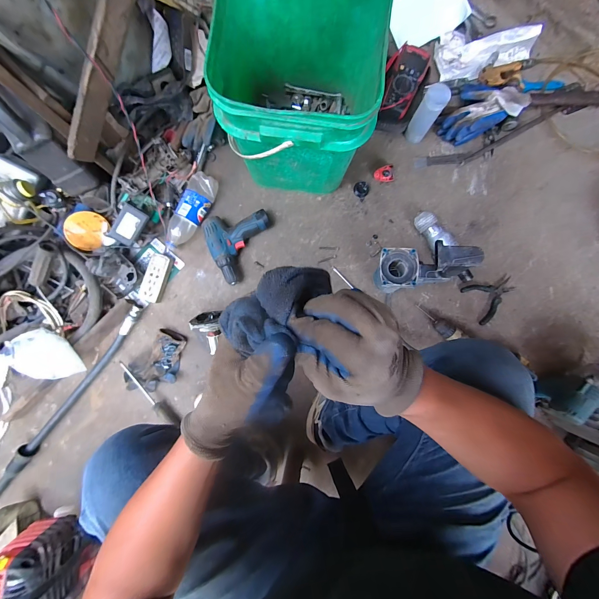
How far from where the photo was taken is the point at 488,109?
749 mm

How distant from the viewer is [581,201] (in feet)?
2.670

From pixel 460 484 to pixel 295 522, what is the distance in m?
0.258

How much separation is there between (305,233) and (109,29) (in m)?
0.539

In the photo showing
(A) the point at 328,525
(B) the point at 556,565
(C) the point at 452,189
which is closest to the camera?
(B) the point at 556,565

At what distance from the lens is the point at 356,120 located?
1.567 ft

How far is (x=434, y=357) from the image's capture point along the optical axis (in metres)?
0.403

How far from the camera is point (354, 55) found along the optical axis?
2.131 feet

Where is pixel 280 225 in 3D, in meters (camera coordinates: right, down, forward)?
(-0.054, -0.209, 0.793)

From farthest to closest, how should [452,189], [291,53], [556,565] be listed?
[452,189]
[291,53]
[556,565]

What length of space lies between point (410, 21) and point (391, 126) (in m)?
0.356

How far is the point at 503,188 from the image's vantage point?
2.650 ft

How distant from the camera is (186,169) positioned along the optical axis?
0.775 meters

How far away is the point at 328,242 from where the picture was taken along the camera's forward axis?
79.0 centimetres

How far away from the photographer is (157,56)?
29.24 inches

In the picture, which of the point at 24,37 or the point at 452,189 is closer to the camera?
the point at 24,37

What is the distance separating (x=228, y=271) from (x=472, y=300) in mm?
674

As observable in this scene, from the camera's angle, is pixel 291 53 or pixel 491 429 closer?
pixel 491 429

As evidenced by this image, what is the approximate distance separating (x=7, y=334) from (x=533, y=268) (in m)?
1.413

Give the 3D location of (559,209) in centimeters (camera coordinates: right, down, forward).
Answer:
(74.1, -25.5, 80.3)

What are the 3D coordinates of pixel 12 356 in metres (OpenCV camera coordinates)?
(-0.700, 0.139, 0.688)

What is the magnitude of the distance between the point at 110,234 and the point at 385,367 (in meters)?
0.771

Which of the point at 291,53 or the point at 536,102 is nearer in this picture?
the point at 291,53
